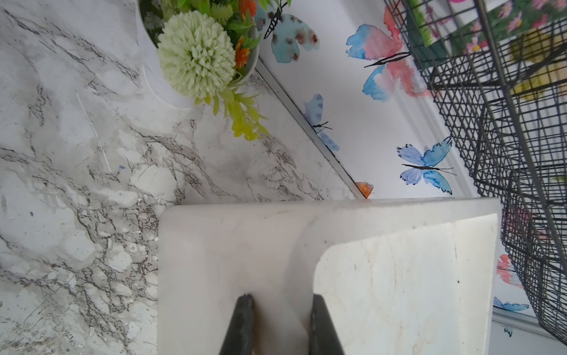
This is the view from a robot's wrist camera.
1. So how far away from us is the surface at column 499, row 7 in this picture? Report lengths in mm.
about 158mm
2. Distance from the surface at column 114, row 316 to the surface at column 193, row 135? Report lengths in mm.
about 233mm
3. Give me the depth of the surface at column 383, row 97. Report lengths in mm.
about 391mm
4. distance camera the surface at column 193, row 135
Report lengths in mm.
about 329mm
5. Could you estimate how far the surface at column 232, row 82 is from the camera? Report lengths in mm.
about 229mm
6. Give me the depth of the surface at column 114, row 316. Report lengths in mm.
about 258mm
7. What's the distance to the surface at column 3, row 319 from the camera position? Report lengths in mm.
about 205mm
